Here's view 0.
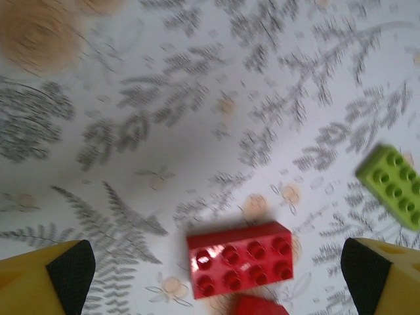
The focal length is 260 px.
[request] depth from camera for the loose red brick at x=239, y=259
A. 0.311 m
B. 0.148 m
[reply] B. 0.148 m
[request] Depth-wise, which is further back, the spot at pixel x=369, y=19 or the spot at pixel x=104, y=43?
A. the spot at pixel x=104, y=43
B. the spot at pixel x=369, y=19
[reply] B. the spot at pixel x=369, y=19
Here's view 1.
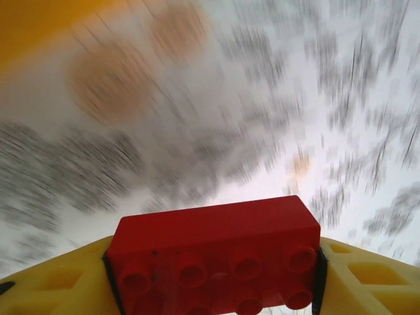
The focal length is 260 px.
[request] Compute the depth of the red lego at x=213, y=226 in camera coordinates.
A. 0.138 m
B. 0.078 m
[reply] B. 0.078 m
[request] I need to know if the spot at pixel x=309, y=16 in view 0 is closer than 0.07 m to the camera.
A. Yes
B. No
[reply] B. No
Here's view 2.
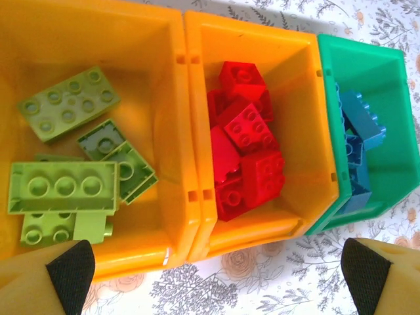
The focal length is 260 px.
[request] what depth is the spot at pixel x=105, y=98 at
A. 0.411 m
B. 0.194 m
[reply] B. 0.194 m
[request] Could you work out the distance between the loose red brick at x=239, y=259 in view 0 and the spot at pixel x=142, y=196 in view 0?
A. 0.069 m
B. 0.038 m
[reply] A. 0.069 m
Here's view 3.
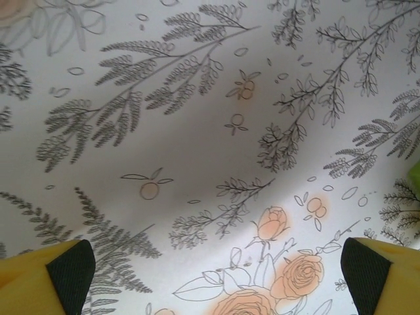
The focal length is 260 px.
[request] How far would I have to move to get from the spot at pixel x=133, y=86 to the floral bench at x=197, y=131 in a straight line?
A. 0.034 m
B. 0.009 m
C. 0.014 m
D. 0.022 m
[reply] A. 0.034 m
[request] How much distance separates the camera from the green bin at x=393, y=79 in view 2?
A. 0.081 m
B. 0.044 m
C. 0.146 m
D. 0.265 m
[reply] D. 0.265 m
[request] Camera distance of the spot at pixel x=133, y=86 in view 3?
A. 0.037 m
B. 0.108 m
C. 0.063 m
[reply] B. 0.108 m
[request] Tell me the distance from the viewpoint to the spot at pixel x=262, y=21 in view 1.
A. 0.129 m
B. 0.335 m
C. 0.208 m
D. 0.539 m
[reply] A. 0.129 m
